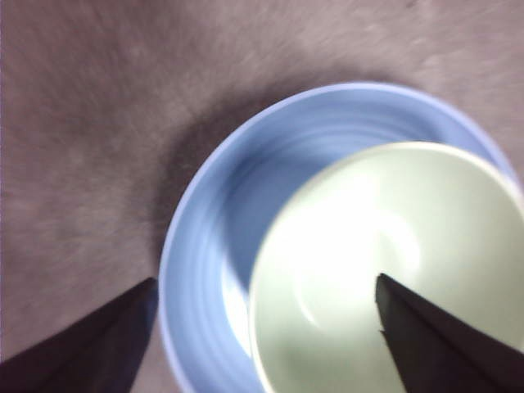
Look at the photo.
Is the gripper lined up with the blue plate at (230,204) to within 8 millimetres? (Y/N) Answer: N
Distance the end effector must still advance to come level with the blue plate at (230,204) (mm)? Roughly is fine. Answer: 70 millimetres
